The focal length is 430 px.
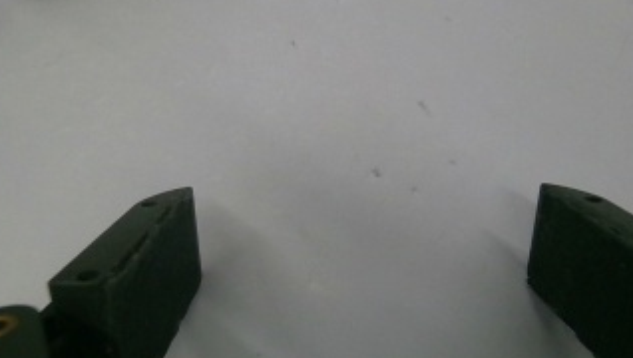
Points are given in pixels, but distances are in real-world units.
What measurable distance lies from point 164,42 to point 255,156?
0.055m

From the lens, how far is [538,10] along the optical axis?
15.3 centimetres

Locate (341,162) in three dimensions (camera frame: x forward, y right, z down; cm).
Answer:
(12.3, 0.7, -0.5)

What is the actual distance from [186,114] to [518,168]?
0.326ft

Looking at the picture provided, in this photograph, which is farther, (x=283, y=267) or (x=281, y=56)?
(x=281, y=56)

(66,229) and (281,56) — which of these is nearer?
(66,229)

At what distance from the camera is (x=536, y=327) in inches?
4.09

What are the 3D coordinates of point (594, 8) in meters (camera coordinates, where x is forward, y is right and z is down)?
(0.152, 0.100, -0.061)

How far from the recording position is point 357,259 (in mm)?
112

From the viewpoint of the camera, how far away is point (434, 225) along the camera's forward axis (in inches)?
4.54

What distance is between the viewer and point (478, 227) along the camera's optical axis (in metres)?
0.115

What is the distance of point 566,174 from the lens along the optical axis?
0.402 feet

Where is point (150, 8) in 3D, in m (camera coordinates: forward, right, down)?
(0.151, -0.058, -0.059)

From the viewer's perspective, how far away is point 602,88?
135 mm

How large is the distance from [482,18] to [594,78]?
4.2 centimetres

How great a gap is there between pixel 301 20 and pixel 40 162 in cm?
9.2

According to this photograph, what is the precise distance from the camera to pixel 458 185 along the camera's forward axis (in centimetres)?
12.1

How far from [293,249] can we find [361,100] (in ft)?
0.170

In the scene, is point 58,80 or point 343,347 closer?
point 343,347

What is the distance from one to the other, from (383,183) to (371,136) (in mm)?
16

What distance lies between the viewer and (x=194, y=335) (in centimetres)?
10.4
